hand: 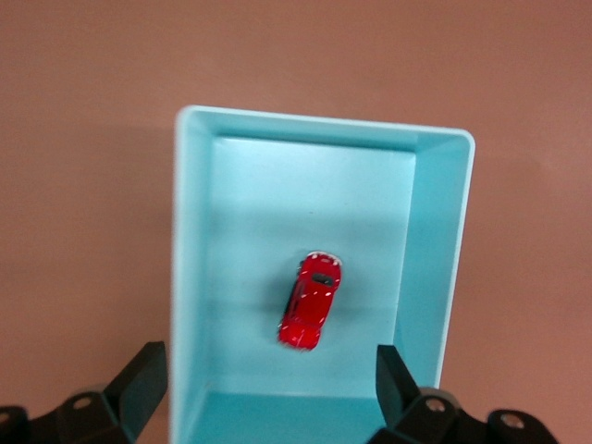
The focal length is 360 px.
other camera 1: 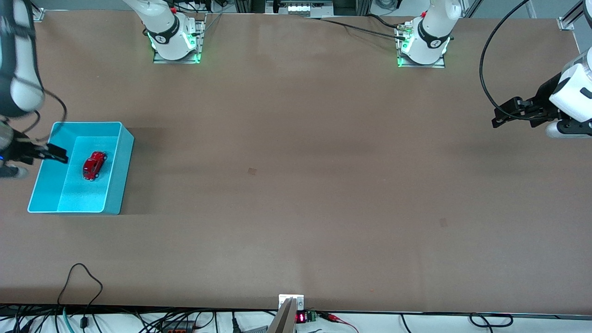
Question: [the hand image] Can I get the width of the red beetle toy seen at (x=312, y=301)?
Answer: 4.1 centimeters or so.

